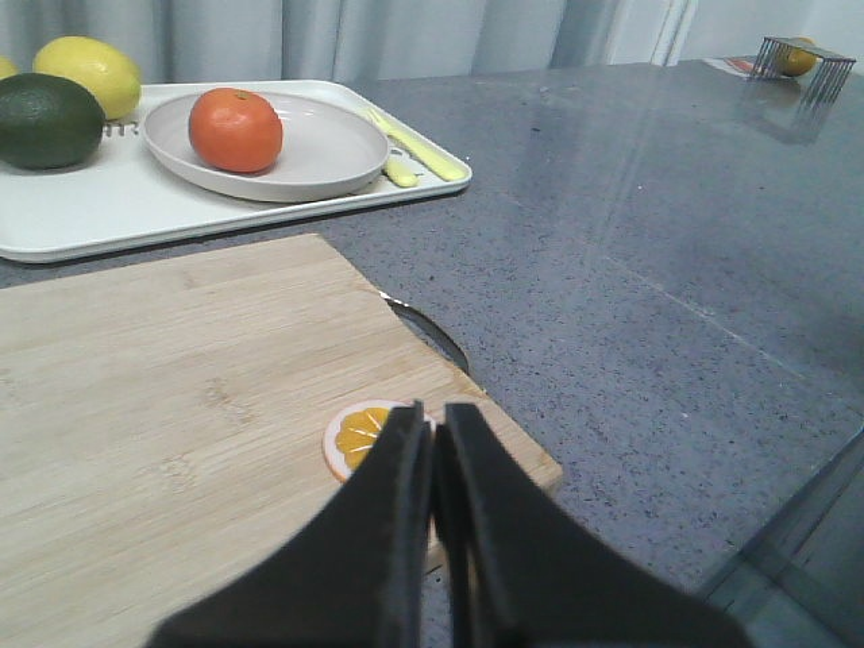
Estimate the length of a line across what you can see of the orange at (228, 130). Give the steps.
Real span ≈ 6.7 cm
Endpoints: (189, 130), (281, 130)
Apparent span = 281 - 189 = 92 px
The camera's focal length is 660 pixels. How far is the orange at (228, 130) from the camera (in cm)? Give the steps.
Distance = focal length × real span / apparent span = 660 × 6.7 / 92 = 48.1 cm
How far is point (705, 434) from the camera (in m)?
0.374
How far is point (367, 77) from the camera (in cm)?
84.3
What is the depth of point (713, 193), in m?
0.698
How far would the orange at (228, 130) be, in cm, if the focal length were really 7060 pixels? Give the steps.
Distance = focal length × real span / apparent span = 7060 × 6.7 / 92 = 514.2 cm
